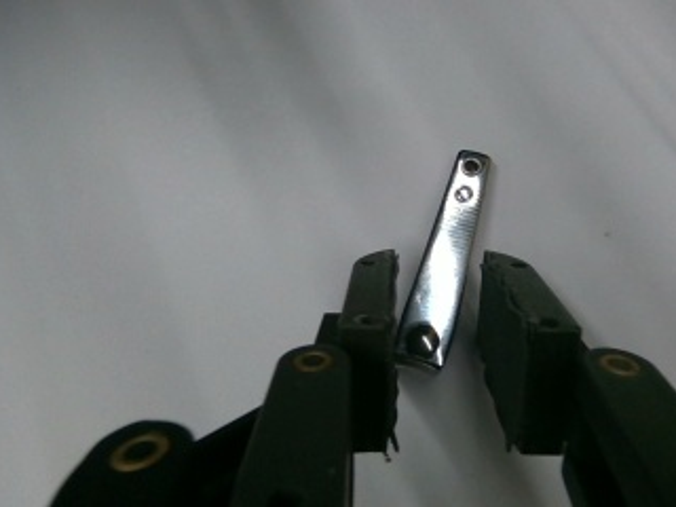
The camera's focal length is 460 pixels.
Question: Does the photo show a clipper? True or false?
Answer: True.

